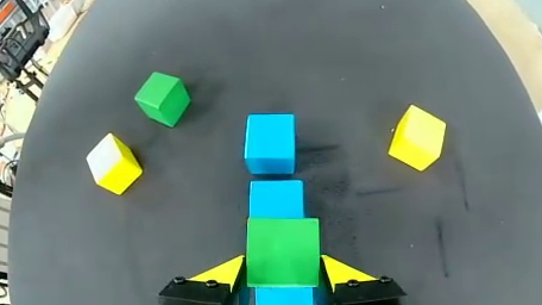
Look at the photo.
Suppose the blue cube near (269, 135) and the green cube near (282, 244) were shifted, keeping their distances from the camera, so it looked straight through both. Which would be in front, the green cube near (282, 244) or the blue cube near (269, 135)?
The green cube.

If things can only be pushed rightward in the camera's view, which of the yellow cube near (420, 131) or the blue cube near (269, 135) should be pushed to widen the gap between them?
The yellow cube.

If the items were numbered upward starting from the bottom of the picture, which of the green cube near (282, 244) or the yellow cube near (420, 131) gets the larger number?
The yellow cube.

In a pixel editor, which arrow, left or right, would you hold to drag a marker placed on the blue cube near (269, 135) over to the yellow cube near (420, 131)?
Right.

